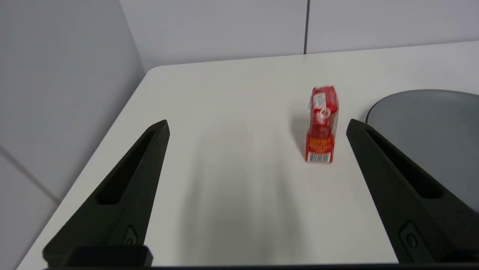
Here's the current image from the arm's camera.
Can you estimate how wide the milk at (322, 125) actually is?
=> Approximately 3.1 centimeters.
